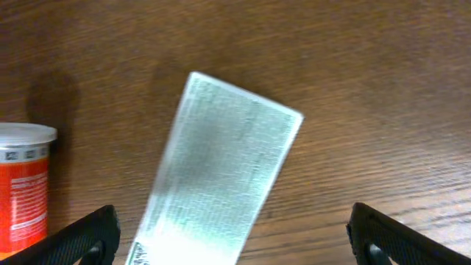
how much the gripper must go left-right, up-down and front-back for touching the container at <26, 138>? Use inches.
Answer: That's 4.4 inches to the left, 0.5 inches up and 1.6 inches forward.
